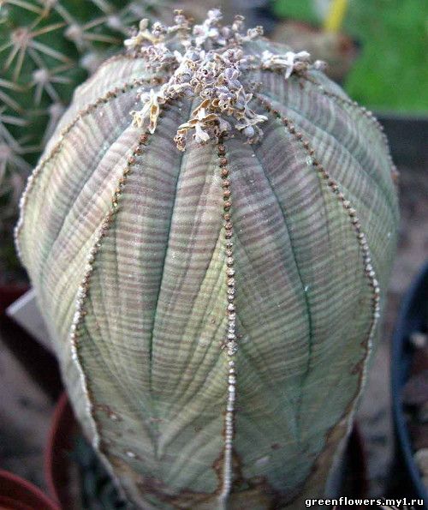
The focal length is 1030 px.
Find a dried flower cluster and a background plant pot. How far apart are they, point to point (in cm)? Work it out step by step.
Dried flower cluster: at (207, 75), depth ≈ 21.5 cm
Background plant pot: at (106, 493), depth ≈ 31.1 cm
Offset in the image plane ≈ 11.4 cm
Depth offset = 31.1 - 21.5 = 9.6 cm
Straight-line distance = √(offset in the image plane² + depth offset²) = √(11.4² + 9.6²) = 14.9 cm
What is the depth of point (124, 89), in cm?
23.0
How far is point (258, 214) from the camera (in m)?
0.214
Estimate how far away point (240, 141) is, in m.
0.216
